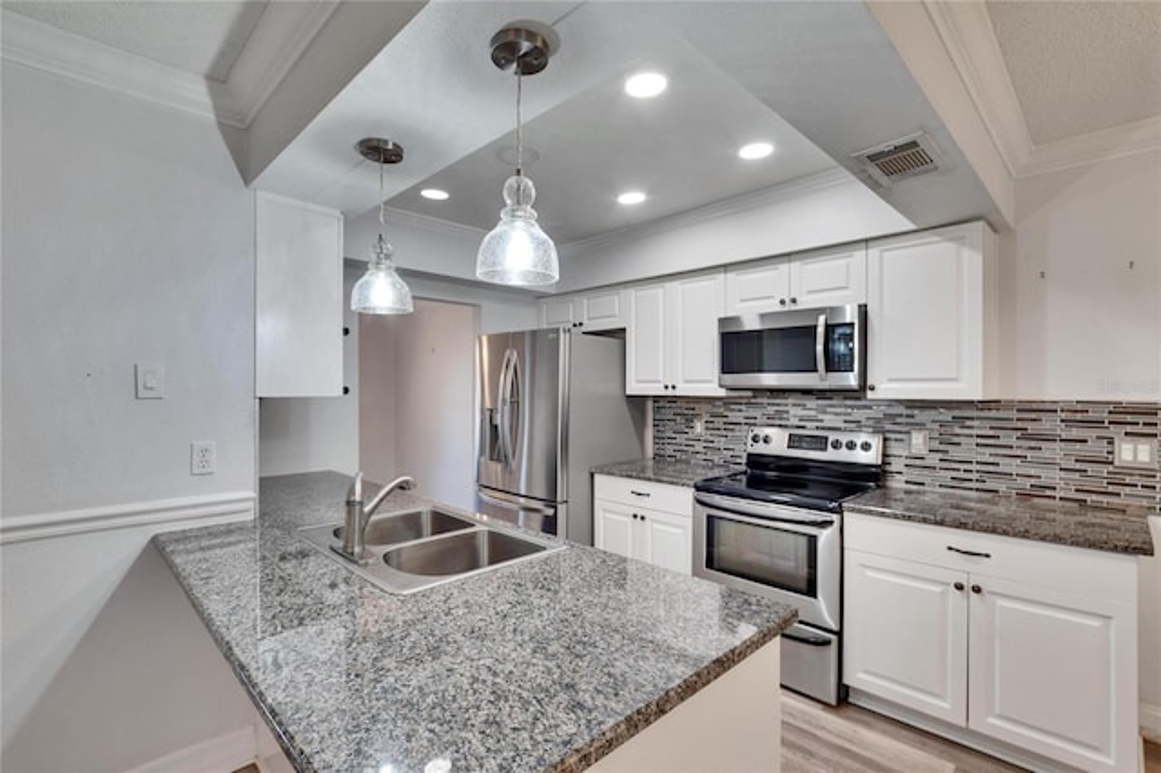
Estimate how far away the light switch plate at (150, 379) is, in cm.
175.8
